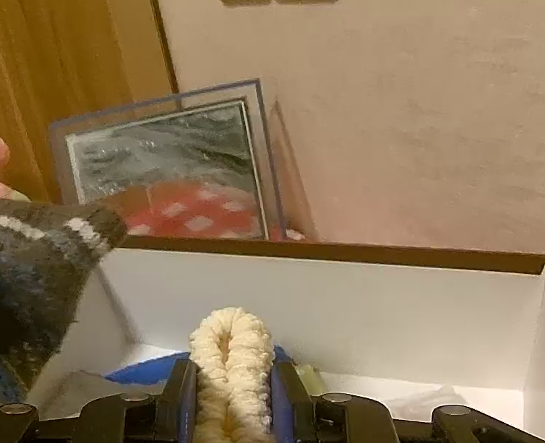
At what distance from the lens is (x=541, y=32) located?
28.6 centimetres

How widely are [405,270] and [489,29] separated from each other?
0.166m

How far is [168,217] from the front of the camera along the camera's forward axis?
52.9cm

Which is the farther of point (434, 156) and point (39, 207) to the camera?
point (434, 156)

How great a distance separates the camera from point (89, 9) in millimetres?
572

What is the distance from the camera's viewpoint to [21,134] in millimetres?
564

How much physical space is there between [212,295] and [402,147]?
0.191 metres

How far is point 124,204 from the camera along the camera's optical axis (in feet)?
1.723

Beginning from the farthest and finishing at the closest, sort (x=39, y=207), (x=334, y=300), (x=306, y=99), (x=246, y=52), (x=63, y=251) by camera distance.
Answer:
1. (x=246, y=52)
2. (x=306, y=99)
3. (x=334, y=300)
4. (x=39, y=207)
5. (x=63, y=251)

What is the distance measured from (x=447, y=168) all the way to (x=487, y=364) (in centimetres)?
14.9

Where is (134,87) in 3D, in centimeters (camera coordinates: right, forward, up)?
(-16.9, 64.0, 16.7)

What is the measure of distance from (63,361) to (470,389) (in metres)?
0.302

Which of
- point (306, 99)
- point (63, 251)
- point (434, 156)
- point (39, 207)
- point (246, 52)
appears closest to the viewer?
point (63, 251)

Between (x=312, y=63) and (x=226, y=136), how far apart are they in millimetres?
110

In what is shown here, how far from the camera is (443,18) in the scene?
0.340 metres

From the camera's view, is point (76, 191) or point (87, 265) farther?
point (76, 191)

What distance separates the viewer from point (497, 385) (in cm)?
34.2

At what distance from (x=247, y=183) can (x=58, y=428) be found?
1.435ft

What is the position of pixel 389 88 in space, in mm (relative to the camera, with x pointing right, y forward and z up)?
(93, 408, 104)

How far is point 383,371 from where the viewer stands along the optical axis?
372mm

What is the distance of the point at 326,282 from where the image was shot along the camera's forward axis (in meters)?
0.348

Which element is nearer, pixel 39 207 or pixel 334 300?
pixel 39 207

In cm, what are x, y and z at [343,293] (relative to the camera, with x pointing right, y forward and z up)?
(4.7, 34.7, -4.6)
